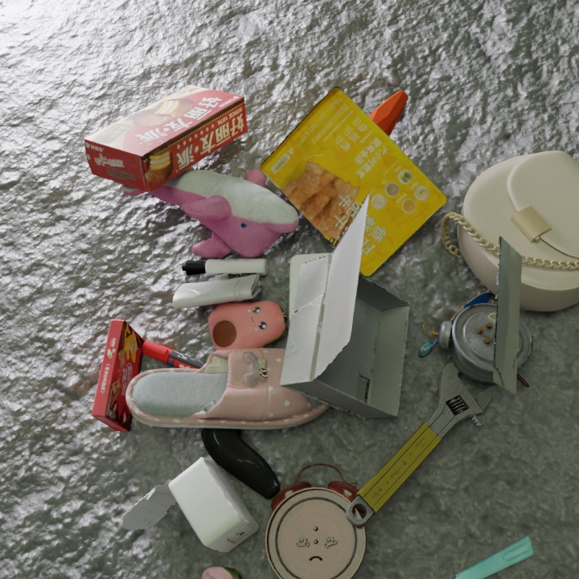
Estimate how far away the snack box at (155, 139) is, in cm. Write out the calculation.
Edge pixels: (91, 173), (243, 96)
Physical size ≈ 25.2 cm
Size in the image = sqrt((243 - 91)^2 + (173 - 96)^2) = 170 px
Focal length ≈ 740 px
Depth = focal length * physical size / size in the image = 740 * 25.2 / 170 = 109.7 cm
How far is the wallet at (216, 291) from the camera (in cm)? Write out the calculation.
Edge pixels: (173, 296), (258, 286)
Physical size ≈ 12.0 cm
Size in the image = sqrt((258 - 173)^2 + (296 - 286)^2) = 86 px
Depth = focal length * physical size / size in the image = 740 * 12.0 / 86 = 103.3 cm
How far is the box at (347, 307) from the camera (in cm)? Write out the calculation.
Edge pixels: (368, 194), (342, 410)
Physical size ≈ 24.7 cm
Size in the image = sqrt((368 - 342)^2 + (410 - 194)^2) = 218 px
Depth = focal length * physical size / size in the image = 740 * 24.7 / 218 = 83.8 cm
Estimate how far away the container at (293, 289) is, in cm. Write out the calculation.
Edge pixels: (328, 253), (288, 319)
Physical size ≈ 10.7 cm
Size in the image = sqrt((328 - 288)^2 + (319 - 253)^2) = 77 px
Depth = focal length * physical size / size in the image = 740 * 10.7 / 77 = 102.8 cm
